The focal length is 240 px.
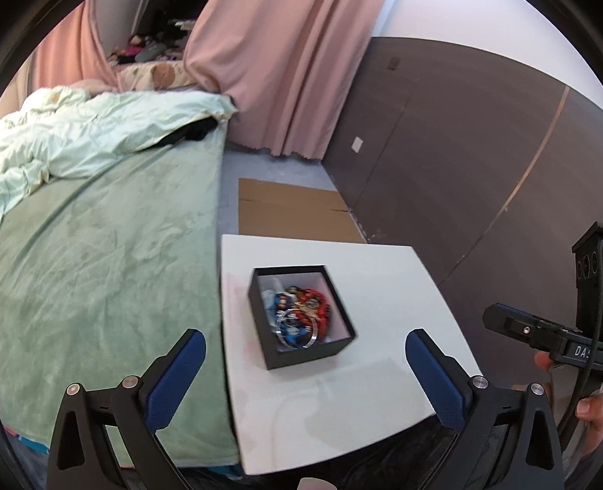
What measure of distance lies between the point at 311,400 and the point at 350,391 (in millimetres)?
56

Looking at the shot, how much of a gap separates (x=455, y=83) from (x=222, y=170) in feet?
4.58

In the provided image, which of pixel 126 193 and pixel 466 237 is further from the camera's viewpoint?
pixel 466 237

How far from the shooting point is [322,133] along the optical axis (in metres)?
1.68

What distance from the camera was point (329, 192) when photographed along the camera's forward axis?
161.1cm

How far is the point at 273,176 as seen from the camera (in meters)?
1.56

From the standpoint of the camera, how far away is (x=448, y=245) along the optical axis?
0.80 meters

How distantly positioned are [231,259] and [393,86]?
1.34 metres

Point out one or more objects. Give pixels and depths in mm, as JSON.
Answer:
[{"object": "small white table", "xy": [380, 399], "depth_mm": 264}, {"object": "black open box", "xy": [302, 358], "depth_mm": 262}, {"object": "dark wall", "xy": [477, 165], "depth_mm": 668}, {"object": "green sheet", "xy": [108, 263], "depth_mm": 283}]

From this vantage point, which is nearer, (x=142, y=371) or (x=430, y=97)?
(x=142, y=371)

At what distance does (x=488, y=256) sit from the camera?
629 millimetres

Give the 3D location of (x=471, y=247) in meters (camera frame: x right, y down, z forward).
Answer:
(0.604, -0.001, 0.702)

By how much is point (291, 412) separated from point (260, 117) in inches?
65.85

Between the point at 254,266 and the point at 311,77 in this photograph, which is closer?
the point at 254,266

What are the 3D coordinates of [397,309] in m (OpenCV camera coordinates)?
(0.175, 0.115, 0.399)

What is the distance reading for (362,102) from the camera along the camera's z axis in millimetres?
1385

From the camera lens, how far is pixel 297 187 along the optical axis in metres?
1.53

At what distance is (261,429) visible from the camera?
0.665ft
